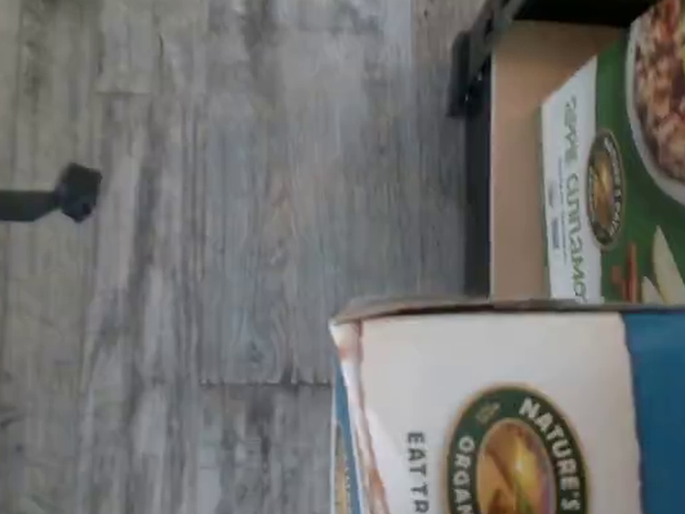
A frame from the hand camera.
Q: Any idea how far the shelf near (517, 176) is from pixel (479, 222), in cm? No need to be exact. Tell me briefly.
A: From the shelf near (517, 176) to pixel (479, 222) it is 4 cm.
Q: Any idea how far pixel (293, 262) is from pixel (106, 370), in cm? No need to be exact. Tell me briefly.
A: From pixel (293, 262) to pixel (106, 370) it is 13 cm.
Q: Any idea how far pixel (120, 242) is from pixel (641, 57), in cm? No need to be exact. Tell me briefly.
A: From pixel (120, 242) to pixel (641, 57) it is 32 cm.
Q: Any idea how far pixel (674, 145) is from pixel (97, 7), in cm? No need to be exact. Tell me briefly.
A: From pixel (674, 145) to pixel (97, 7) it is 37 cm.
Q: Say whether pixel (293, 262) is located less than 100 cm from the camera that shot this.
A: Yep.
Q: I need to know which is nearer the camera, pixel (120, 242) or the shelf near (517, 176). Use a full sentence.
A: When pixel (120, 242) and the shelf near (517, 176) are compared by distance to the camera, the closer is the shelf near (517, 176).
